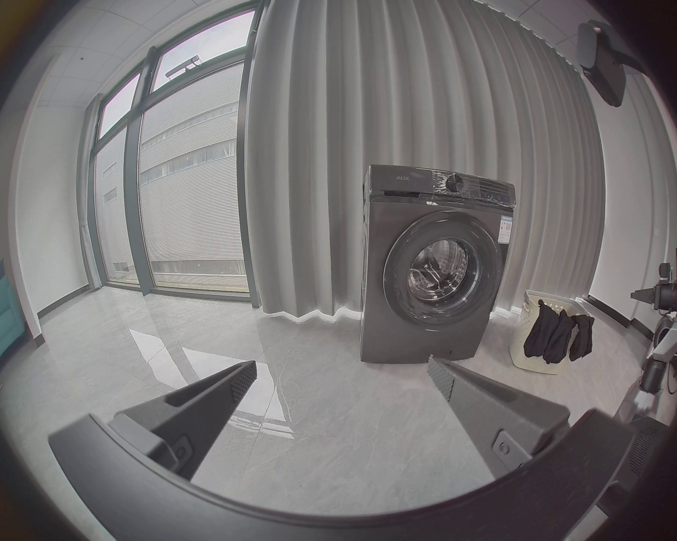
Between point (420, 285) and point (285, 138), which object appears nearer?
point (420, 285)

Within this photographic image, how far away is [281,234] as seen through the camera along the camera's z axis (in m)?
1.036

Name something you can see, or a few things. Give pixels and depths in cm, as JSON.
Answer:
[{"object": "washing machine", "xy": [433, 268], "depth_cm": 72.1}]

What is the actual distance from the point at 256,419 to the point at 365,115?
1487 mm

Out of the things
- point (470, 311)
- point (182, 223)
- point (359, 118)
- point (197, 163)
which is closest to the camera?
point (470, 311)

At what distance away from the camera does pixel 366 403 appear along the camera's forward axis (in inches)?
24.15

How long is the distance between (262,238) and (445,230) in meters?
0.958

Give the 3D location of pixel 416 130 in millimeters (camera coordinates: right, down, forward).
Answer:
(465, -830, 870)

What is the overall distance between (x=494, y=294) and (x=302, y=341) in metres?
0.979

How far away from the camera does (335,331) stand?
1064 millimetres

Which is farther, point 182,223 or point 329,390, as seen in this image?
point 182,223

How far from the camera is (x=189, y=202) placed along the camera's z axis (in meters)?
1.245

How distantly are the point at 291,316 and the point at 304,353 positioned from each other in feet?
1.246

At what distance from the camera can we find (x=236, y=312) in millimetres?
1245

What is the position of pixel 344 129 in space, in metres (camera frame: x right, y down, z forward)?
(0.034, -0.775, 0.853)

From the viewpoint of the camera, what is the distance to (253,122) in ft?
2.635

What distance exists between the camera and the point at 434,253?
69.6 centimetres

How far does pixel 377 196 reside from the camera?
573 millimetres
